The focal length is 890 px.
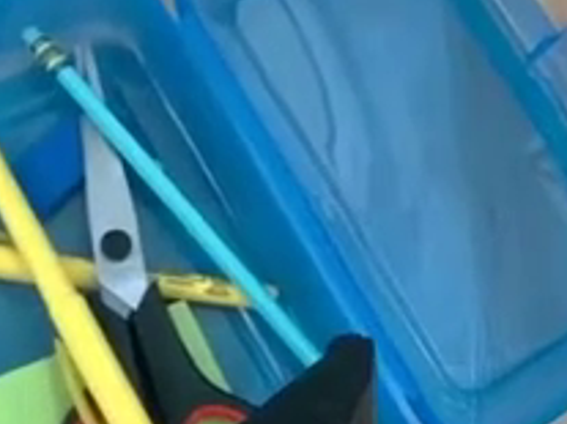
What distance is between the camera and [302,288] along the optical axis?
12.42 inches

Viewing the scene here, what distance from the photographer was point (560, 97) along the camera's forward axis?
0.36 meters

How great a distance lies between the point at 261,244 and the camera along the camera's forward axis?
12.76 inches

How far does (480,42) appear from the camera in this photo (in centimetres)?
37.2

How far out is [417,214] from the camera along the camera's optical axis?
343 millimetres

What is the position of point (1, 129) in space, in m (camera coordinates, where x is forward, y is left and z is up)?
(0.333, 0.098, 0.029)

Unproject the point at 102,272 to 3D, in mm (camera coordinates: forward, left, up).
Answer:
(305, 58, -20)

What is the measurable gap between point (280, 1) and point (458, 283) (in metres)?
0.14

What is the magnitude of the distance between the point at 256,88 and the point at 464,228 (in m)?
0.10

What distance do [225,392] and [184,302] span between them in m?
0.04

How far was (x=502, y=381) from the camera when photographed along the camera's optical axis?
322mm

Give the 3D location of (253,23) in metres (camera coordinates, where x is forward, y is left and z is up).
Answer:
(0.363, 0.011, 0.076)

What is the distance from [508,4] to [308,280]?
0.15 meters

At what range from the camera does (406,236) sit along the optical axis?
1.115 feet

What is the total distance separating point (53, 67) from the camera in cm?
32.9

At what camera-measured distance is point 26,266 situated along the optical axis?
30.7 cm

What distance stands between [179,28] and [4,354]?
127 millimetres
